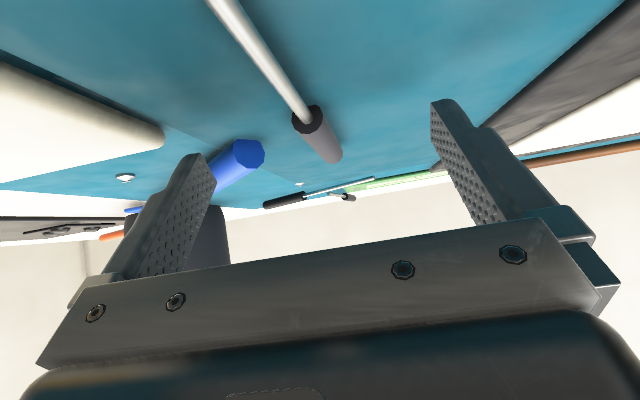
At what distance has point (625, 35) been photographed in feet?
0.43

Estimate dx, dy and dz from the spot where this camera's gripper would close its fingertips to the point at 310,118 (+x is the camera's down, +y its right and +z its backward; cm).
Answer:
(-1.7, -0.2, -1.2)

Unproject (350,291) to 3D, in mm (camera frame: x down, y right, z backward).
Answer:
(18, 6, -62)

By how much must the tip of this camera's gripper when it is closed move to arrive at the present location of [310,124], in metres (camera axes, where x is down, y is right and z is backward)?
(-0.014, -0.002, -0.017)

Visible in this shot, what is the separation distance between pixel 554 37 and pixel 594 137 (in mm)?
327

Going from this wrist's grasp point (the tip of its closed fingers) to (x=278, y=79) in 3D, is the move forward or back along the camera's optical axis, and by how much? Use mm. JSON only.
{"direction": "back", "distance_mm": 37}

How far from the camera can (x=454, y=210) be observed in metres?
1.60

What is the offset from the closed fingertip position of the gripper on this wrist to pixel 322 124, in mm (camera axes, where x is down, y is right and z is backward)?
(-15, 4, -18)

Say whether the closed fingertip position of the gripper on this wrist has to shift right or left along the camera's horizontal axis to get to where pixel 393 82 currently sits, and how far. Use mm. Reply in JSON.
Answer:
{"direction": "right", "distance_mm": 40}

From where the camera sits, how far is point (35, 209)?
0.40 meters

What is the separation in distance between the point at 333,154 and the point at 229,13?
15.8 centimetres

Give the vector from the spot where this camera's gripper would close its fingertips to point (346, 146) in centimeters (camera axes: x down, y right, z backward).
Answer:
(-2.1, 2.6, -12.2)

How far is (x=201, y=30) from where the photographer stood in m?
0.10

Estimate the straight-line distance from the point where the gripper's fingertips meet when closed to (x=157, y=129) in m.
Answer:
0.09

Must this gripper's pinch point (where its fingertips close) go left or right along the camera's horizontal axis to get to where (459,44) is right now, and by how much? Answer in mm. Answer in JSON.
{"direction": "right", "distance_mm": 62}

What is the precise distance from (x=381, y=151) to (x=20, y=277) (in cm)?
207.8

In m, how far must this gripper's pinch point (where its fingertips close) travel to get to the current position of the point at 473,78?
0.10

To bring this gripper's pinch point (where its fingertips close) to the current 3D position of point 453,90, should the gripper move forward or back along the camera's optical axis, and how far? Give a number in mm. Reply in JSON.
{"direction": "forward", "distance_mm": 30}

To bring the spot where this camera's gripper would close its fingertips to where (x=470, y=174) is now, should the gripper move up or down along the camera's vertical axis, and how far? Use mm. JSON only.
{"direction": "down", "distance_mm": 18}

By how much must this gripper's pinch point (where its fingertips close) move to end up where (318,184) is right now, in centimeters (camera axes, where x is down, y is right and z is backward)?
(0.1, 0.1, -35.5)
